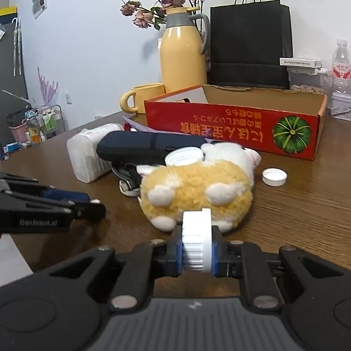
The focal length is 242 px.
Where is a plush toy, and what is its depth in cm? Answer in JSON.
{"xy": [195, 187], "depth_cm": 20.0}
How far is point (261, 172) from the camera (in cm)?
31.4
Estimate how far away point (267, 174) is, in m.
0.286
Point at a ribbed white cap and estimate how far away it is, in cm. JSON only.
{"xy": [196, 240], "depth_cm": 10.7}
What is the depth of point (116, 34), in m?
1.074
